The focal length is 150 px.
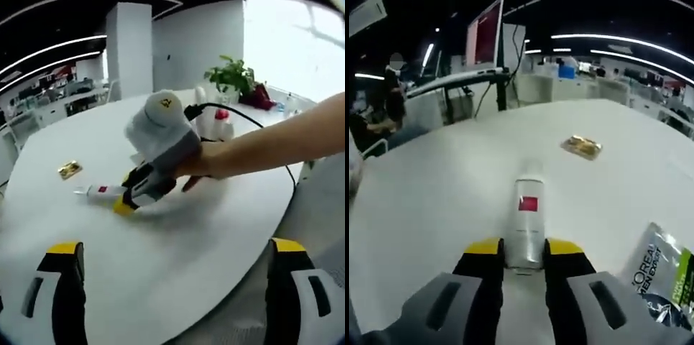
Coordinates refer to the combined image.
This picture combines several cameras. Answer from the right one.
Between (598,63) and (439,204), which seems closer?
(439,204)

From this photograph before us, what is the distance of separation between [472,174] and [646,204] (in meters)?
0.240

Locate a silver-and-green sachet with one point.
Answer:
(667, 277)

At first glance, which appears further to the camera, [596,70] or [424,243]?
[596,70]

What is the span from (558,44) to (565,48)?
0.231 m

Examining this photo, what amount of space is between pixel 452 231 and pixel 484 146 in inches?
6.65

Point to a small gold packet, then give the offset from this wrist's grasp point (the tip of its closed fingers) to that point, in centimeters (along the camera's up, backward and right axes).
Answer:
(581, 146), offset (10.1, -12.6, 9.2)

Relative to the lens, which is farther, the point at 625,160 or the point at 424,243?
the point at 625,160

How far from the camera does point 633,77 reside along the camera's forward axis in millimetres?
2702

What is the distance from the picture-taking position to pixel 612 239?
118 millimetres

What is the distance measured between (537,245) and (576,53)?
4.977 meters

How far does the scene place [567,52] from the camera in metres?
3.279

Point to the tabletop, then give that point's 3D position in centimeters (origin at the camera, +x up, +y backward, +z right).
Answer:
(440, 187), at (-1.9, -18.1, -10.6)

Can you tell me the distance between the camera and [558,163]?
0.218 metres

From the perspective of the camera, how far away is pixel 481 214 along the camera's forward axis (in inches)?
5.85

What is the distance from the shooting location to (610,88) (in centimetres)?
136.2

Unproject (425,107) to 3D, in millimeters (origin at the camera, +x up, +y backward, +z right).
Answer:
(663, -1231, -982)

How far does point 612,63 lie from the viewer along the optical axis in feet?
9.621

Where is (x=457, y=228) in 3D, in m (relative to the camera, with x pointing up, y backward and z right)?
(-0.055, -0.134, -0.063)

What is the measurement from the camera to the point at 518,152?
0.243 m

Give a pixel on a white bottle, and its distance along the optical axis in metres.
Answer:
[528,216], 0.124 metres
